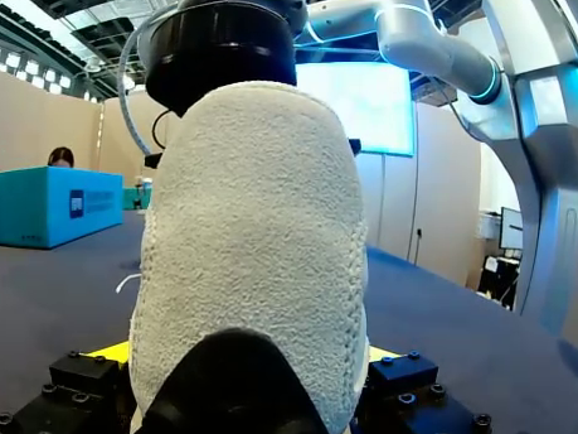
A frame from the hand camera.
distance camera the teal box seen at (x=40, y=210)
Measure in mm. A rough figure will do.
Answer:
The depth is 293mm.
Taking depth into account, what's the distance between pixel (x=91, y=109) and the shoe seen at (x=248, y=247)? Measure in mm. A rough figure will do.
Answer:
Looks like 3161mm.
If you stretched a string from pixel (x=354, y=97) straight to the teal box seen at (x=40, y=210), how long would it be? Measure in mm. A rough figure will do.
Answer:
Somewhere around 1769mm.
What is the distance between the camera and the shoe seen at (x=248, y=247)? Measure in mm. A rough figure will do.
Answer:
64mm or so.
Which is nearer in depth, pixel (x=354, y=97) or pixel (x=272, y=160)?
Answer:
Pixel (x=272, y=160) is in front.
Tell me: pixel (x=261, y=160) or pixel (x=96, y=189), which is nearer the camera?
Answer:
pixel (x=261, y=160)
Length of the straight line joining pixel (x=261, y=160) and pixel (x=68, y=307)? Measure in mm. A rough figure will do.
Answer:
218mm or so.
